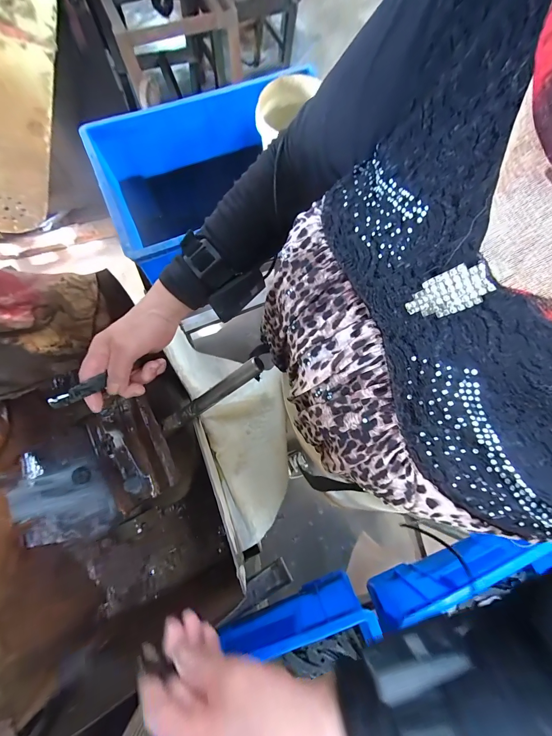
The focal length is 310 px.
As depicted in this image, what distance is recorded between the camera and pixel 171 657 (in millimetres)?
264

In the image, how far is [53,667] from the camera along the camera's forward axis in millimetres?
331

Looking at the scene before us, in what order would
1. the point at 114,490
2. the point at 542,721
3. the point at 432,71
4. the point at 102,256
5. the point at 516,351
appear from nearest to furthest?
1. the point at 516,351
2. the point at 432,71
3. the point at 542,721
4. the point at 114,490
5. the point at 102,256

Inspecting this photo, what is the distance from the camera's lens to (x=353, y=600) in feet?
1.441

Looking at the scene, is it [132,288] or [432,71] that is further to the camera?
[132,288]

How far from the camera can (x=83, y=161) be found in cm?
122.5

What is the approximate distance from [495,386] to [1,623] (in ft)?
1.577

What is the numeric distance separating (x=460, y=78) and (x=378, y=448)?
19.7cm

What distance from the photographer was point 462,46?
0.152 m

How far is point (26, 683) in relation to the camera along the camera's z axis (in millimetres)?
303

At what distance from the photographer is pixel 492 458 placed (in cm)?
16.7

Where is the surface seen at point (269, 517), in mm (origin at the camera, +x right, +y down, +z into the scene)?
(-10, 233, 485)

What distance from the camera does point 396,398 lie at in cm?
18.6

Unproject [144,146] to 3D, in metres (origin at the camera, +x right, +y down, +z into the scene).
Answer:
(-0.290, -0.487, 0.682)

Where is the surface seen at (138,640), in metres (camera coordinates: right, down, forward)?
(-0.192, 0.379, 0.431)

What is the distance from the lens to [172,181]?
77.0 centimetres

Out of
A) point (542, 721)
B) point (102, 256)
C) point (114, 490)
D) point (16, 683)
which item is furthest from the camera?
point (102, 256)

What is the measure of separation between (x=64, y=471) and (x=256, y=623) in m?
0.353

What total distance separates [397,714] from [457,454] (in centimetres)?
19.3

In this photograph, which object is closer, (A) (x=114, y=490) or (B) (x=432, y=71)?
(B) (x=432, y=71)

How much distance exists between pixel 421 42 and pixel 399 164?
0.194ft

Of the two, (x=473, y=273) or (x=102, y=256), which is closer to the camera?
(x=473, y=273)

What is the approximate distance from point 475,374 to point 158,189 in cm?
83.4
